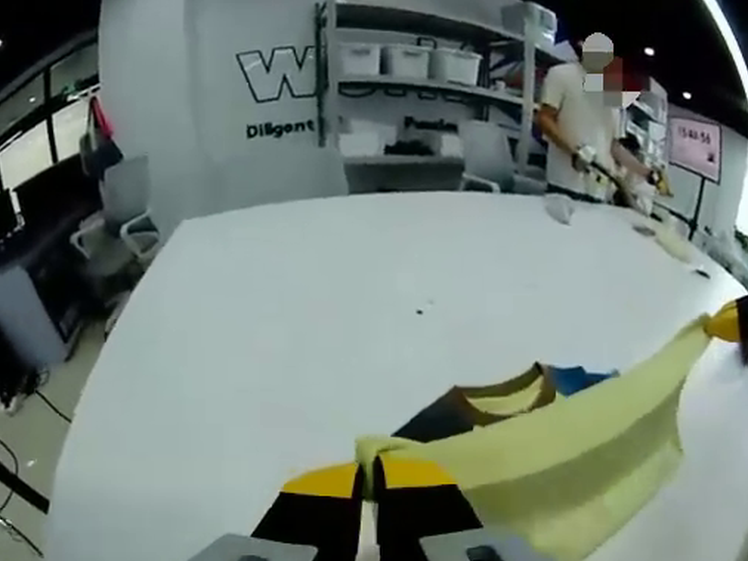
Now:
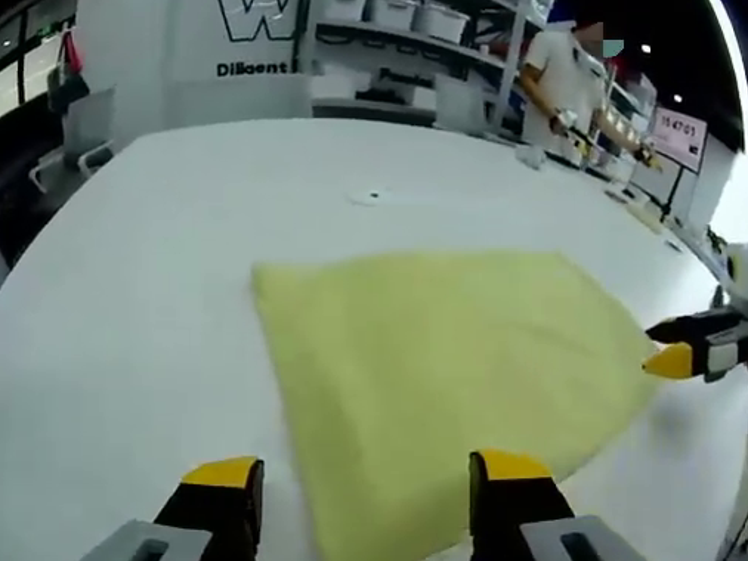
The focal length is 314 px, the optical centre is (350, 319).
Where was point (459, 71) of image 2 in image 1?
[480, 111]
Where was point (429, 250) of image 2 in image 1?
[470, 373]
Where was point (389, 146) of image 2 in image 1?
[427, 231]
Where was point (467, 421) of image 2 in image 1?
hidden
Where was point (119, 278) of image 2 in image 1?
[204, 414]
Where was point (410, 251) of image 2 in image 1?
[453, 377]
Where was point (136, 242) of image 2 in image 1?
[211, 374]
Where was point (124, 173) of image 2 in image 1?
[177, 275]
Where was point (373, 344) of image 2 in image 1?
hidden
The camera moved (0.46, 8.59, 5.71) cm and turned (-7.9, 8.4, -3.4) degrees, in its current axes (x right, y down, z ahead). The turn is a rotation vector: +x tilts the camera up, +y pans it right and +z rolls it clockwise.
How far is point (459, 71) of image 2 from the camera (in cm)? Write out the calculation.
In image 1: (480, 111)
Lens distortion: too large to triangulate
Depth by eye: about 210.0 cm
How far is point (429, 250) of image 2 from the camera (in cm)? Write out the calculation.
In image 1: (470, 373)
Lens distortion: too large to triangulate
Depth by eye: about 29.1 cm
